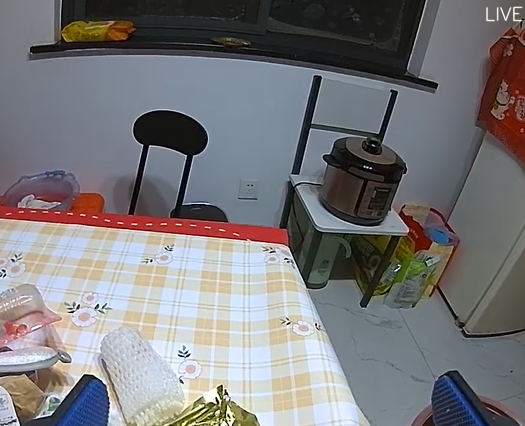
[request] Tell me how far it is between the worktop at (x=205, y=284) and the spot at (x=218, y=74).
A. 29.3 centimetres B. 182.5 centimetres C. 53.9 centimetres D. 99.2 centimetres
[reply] D
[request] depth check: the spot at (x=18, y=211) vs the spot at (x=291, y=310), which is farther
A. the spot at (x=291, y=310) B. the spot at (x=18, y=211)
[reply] B
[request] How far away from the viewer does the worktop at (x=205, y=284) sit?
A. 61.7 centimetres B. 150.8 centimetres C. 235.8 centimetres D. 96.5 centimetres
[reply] A
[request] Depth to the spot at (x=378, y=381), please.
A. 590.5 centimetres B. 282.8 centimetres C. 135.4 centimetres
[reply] C
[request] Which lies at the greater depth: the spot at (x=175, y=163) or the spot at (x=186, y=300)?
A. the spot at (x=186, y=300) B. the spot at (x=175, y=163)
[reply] B
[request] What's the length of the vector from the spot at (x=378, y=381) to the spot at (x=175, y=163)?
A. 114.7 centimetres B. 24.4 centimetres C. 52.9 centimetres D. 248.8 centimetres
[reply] A
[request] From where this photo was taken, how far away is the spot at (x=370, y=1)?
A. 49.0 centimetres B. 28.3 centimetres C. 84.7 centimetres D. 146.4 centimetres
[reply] D
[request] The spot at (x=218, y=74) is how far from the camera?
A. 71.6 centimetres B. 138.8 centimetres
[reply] B
